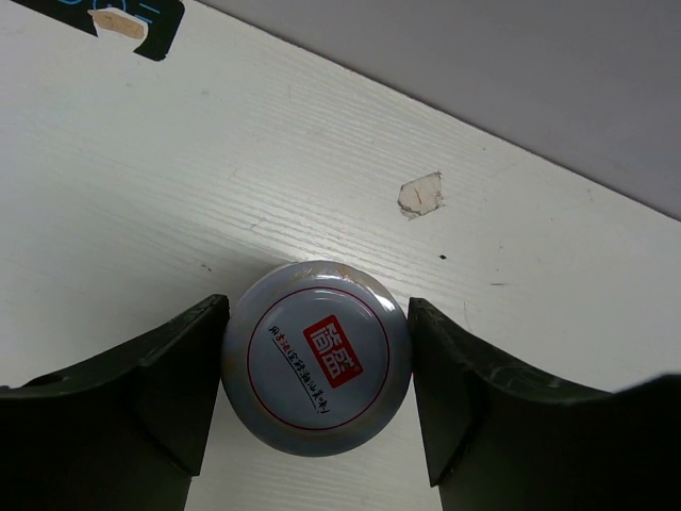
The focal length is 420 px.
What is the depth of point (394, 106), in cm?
23.6
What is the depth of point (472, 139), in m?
0.24
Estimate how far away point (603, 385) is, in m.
0.26
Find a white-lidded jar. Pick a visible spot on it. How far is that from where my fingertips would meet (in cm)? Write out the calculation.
Where the fingertips would meet: at (317, 306), depth ≈ 14.9 cm
White-lidded jar: at (317, 345), depth ≈ 12.5 cm
Ahead = object depth - fingertip depth = 12.5 - 14.9 = -2.4 cm
Right of the fingertips ≈ 0.1 cm
Down from the fingertips ≈ 0.9 cm
Distance = √(ahead² + right² + down²) = √((-2.4)² + 0.1² + 0.9²) = 2.6 cm
